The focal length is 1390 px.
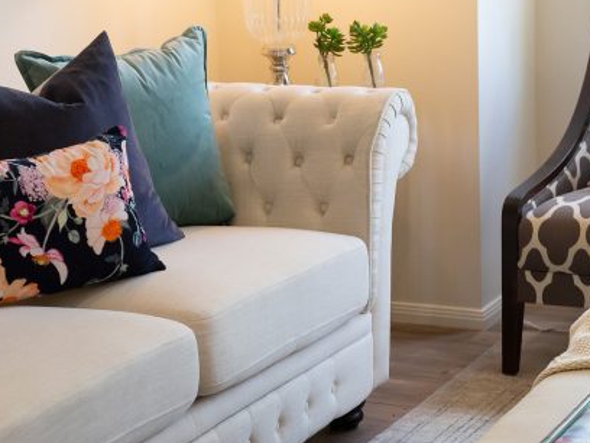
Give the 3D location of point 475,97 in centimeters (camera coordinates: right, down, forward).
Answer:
(53, -37, 412)

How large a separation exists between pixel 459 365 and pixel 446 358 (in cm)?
8

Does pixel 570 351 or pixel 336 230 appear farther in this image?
pixel 336 230

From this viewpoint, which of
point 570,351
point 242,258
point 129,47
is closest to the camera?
point 570,351

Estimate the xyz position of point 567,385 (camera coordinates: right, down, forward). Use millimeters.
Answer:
(448, 270, 2285)

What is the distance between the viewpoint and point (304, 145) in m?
3.41

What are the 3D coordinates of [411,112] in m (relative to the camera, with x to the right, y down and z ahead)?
(0.29, -0.27, 3.46)

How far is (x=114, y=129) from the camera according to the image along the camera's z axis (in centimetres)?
296

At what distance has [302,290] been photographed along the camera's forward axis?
296cm

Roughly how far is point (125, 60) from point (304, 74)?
3.91ft

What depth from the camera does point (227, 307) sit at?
106 inches

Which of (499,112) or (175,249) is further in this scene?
(499,112)

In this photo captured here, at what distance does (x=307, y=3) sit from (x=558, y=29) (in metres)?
0.95

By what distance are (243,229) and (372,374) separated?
1.54 feet

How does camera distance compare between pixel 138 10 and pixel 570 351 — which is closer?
pixel 570 351

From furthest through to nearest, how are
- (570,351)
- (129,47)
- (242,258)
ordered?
1. (129,47)
2. (242,258)
3. (570,351)

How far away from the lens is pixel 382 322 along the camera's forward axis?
3437mm

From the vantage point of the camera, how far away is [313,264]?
303cm

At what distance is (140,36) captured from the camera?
4.09 metres

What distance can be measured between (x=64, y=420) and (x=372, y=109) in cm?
139

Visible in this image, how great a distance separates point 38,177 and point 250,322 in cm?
50

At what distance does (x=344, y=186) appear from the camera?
3337mm

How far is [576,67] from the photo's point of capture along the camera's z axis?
4515mm
